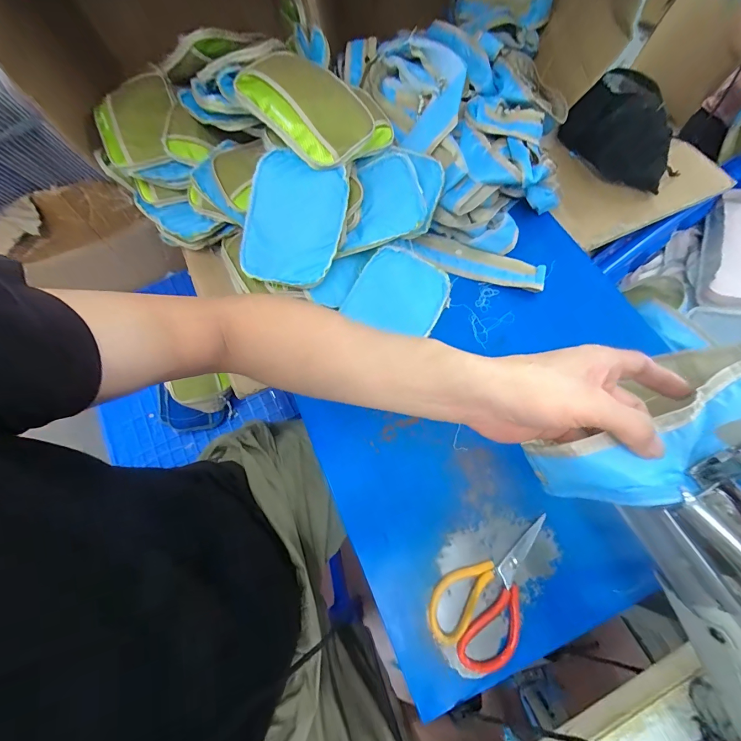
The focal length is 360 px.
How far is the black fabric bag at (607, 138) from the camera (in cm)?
70.0
